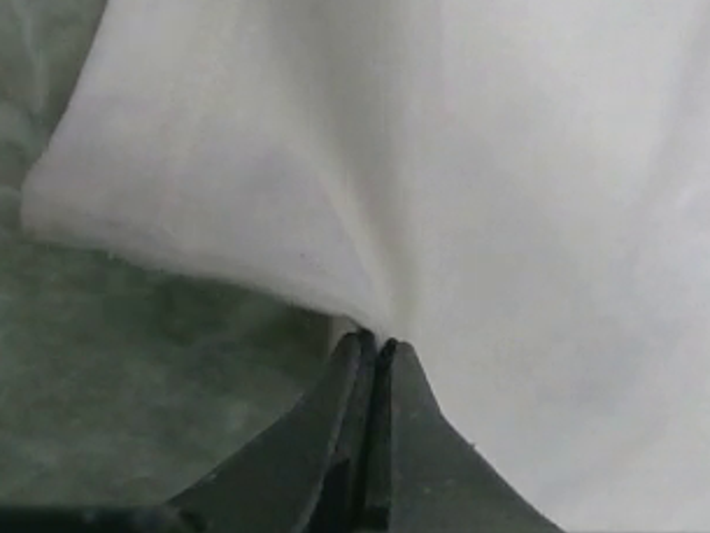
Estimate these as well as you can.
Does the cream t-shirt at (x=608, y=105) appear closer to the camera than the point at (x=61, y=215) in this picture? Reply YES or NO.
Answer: NO
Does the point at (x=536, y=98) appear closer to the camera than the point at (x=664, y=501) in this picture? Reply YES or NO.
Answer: YES
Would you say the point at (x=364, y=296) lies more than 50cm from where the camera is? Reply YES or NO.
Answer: NO
